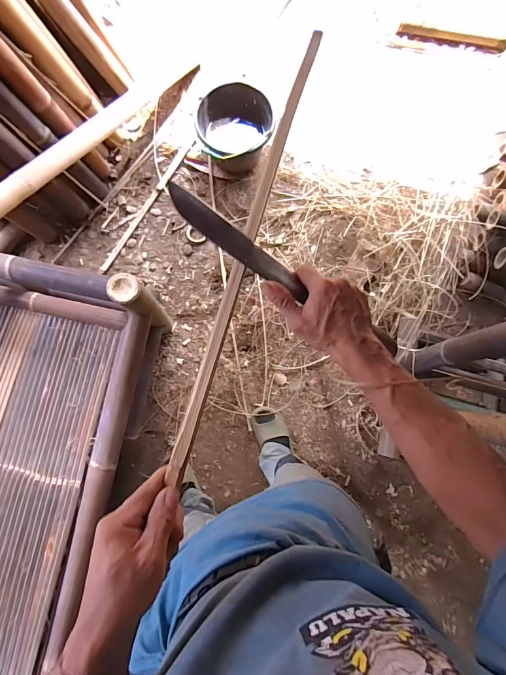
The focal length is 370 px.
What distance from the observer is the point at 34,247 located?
1.40 meters

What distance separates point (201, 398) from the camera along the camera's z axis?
1.243 feet

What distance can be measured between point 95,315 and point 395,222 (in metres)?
1.11

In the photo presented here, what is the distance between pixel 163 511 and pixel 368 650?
18.7 centimetres

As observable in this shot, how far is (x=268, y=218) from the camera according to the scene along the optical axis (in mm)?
1432

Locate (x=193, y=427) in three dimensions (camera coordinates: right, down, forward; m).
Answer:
(-0.059, 0.090, 0.372)

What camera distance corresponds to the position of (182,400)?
1.34m

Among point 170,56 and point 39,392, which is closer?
point 39,392

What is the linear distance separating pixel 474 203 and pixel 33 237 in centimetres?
161.1

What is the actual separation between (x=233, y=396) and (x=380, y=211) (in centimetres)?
88.5

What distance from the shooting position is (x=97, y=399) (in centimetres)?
102.8

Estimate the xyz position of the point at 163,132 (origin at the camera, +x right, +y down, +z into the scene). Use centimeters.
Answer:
(-35.7, -82.1, 148.9)

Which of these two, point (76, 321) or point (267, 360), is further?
point (267, 360)

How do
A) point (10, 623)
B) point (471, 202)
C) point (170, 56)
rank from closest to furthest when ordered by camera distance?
1. point (10, 623)
2. point (471, 202)
3. point (170, 56)

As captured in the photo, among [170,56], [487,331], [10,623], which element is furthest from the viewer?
[170,56]

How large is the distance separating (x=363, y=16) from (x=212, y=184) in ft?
3.11

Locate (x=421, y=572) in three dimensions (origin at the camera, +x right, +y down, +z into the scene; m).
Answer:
(0.582, 0.810, 1.281)

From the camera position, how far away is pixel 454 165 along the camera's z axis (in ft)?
4.78

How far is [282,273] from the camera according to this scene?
1.403ft

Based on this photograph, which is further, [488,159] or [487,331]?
[488,159]

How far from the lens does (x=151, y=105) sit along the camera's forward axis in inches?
57.28

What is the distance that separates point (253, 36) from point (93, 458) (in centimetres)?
169.3

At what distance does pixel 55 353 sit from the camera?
1055mm
